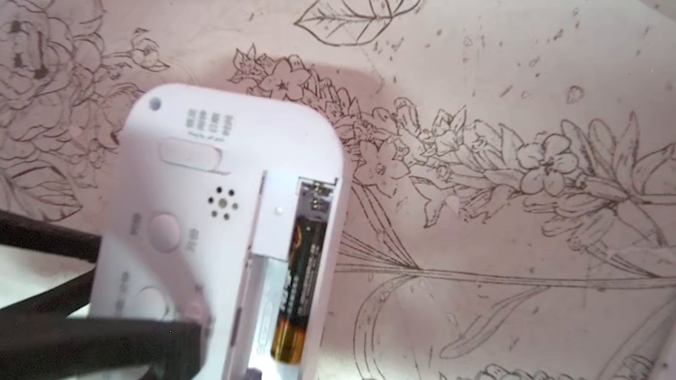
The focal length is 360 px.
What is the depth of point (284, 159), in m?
0.11
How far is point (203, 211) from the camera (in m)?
0.11
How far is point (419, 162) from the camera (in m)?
0.15
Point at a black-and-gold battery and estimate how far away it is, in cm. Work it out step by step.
Location: (310, 229)
Opposite edges: (285, 362), (311, 219)
Size in the image = sqrt((311 - 285)**2 + (362 - 219)**2) = 145 px
Real size ~ 4.3 cm
Depth = focal length * real size / size in the image = 360 * 4.3 / 145 = 10.7 cm
